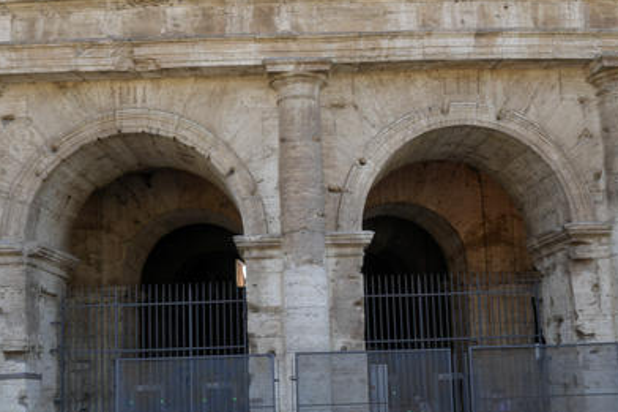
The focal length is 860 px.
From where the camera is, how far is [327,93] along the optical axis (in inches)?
425

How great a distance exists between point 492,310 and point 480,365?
3313 millimetres

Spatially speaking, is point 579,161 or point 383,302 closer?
point 579,161

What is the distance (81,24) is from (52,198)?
2212 millimetres

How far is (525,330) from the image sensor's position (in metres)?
12.5

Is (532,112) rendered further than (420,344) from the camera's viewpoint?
No

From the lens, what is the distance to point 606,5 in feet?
35.2

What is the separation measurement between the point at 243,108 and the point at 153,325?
542 centimetres

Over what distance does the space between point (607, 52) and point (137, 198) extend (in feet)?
24.3

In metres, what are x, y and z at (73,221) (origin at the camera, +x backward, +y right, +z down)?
(-12.07, -3.23, 0.23)

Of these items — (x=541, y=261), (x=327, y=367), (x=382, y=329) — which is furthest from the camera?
(x=382, y=329)

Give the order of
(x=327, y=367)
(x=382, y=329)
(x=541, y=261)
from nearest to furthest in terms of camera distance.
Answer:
1. (x=327, y=367)
2. (x=541, y=261)
3. (x=382, y=329)

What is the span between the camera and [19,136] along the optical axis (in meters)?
10.9

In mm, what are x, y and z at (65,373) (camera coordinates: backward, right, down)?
(-11219, -3139, 2164)

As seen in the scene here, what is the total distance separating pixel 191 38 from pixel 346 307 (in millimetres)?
3716

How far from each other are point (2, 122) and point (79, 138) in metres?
0.97

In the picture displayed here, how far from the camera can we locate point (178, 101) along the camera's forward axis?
1089 centimetres

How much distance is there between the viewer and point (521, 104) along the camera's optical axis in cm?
1084

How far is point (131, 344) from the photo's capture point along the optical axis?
13163 mm

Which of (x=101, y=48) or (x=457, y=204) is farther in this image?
(x=457, y=204)

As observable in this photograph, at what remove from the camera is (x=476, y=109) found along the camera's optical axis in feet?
35.4

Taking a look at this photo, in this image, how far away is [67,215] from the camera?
38.6 ft

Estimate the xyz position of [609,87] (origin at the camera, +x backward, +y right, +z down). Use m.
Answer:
(-10.60, 3.73, -1.47)
